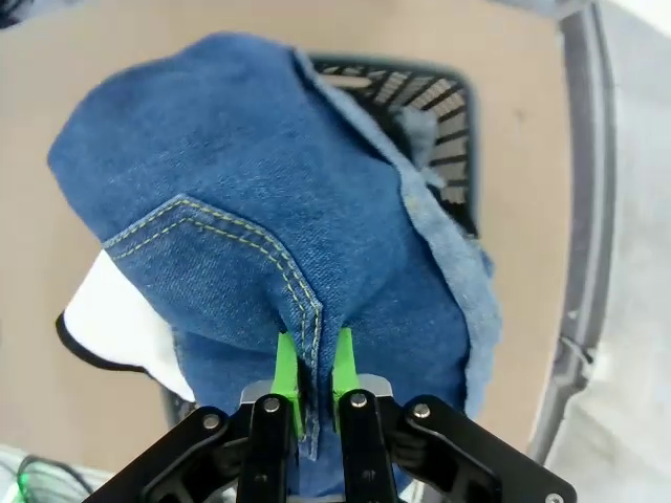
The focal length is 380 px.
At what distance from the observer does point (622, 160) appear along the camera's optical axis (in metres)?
1.220

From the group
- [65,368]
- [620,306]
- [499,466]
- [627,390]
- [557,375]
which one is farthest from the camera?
[557,375]

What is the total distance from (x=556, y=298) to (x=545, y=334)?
0.047 metres

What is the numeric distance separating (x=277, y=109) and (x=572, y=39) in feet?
5.752

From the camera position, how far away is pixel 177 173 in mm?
129

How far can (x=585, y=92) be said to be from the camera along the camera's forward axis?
1.269 meters

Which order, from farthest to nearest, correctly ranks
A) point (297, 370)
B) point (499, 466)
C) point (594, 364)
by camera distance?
1. point (594, 364)
2. point (297, 370)
3. point (499, 466)

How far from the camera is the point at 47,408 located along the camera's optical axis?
1.208 ft

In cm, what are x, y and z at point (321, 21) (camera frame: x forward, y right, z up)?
(33.1, -1.5, 23.9)

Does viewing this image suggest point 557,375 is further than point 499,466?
Yes

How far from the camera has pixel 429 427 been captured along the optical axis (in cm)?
9.0

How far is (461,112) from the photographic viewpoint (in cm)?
25.2

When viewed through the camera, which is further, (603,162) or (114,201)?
(603,162)

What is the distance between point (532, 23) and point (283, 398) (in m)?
0.475

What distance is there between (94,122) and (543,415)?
1.874m

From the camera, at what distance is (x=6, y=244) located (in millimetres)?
331

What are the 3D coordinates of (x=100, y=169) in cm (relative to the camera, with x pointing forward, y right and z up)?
(12.7, -9.3, 3.5)

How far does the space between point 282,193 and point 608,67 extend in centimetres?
182.4

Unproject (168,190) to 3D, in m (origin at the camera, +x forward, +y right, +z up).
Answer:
(0.127, -0.060, 0.025)

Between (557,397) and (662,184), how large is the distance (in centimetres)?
102.2

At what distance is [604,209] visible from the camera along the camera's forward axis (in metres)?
1.318

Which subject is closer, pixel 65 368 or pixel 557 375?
pixel 65 368

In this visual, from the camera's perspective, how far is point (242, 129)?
5.44 inches
